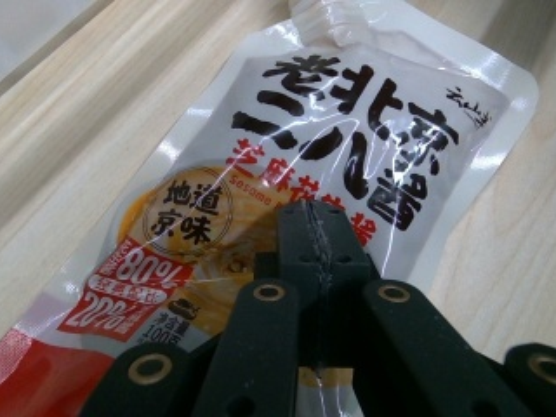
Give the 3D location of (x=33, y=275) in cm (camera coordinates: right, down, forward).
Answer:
(-6.7, 1.8, 10.1)

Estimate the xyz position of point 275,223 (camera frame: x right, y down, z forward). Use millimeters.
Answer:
(-1, 3, 86)

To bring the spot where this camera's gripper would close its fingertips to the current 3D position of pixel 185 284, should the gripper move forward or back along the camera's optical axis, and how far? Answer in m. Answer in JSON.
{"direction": "back", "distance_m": 0.031}

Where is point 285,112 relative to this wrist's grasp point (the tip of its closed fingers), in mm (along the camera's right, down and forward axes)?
(-6, -34, -11)

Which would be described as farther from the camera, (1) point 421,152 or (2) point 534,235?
(2) point 534,235

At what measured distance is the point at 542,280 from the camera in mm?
125

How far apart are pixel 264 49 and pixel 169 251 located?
0.264ft

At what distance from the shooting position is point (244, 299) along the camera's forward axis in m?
0.067

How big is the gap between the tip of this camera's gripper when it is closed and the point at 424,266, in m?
0.040

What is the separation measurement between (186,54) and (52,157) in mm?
54

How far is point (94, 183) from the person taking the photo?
11.1 cm

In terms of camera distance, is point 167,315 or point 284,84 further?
point 284,84

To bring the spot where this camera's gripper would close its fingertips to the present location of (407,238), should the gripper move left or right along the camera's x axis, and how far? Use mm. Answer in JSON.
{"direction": "right", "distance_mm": 27}

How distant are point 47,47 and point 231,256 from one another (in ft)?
0.300

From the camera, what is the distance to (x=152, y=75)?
0.402ft

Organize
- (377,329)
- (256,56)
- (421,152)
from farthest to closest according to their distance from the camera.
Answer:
1. (256,56)
2. (421,152)
3. (377,329)

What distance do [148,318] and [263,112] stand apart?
60mm

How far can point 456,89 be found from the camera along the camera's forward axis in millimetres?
114

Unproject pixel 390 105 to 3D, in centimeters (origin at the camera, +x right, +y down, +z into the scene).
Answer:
(3.1, -2.9, 10.5)

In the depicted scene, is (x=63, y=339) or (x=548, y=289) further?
(x=548, y=289)

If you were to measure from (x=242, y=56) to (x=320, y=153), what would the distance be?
0.169ft

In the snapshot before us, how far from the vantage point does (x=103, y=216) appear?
0.356 feet

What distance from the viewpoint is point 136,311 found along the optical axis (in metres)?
0.080

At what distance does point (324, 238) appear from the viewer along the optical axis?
0.257 ft

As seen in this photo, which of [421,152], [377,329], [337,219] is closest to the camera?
[377,329]

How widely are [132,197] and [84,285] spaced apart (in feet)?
0.108

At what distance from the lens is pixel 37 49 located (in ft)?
0.367
